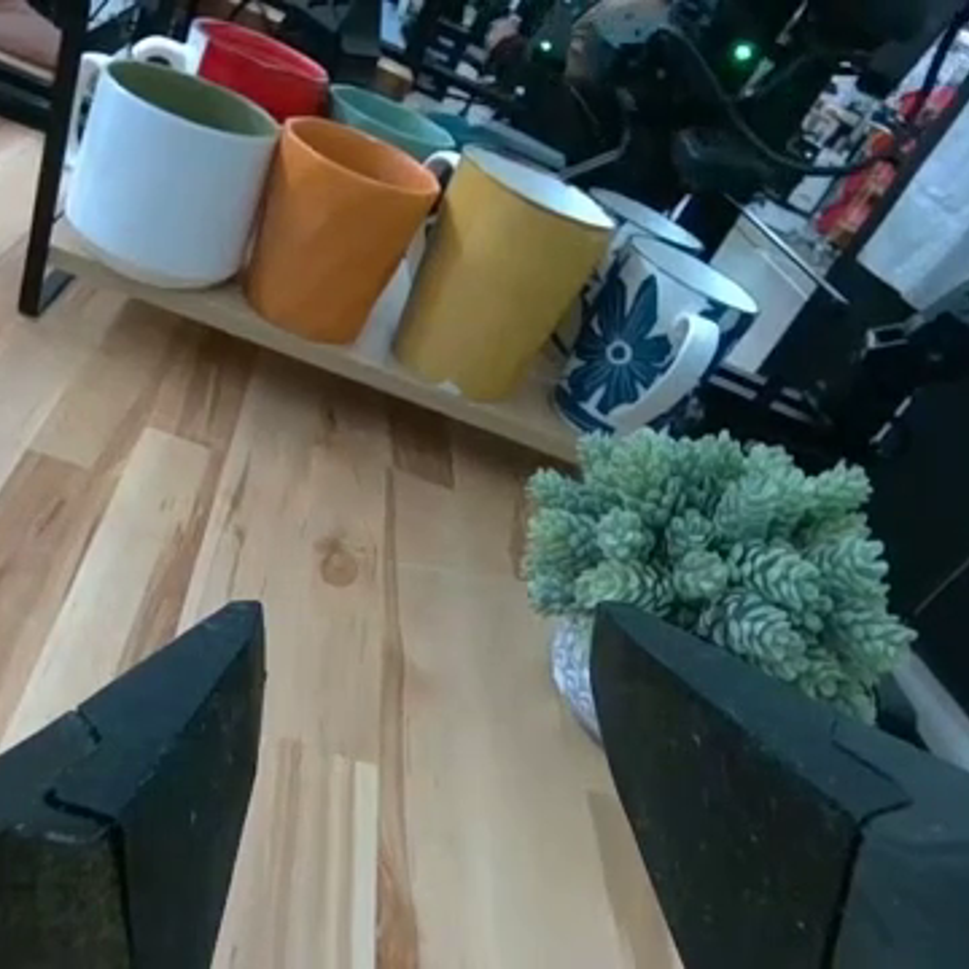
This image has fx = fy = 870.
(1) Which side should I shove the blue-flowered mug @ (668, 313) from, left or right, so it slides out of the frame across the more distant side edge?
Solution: Right.
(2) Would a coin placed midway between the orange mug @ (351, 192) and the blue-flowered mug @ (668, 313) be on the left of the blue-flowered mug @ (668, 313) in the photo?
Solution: Yes.
